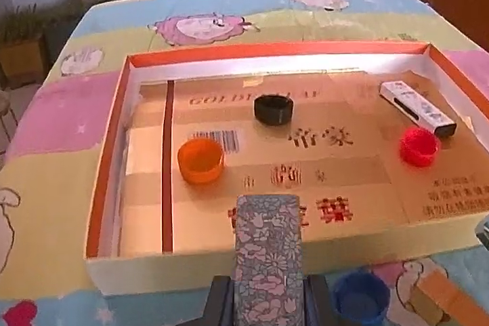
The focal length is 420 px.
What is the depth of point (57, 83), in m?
0.377
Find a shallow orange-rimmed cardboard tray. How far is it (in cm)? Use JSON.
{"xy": [156, 231], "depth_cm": 24.1}
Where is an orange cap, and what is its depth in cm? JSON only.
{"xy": [201, 154], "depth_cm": 27.0}
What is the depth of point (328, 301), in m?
0.105
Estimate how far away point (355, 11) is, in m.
0.549
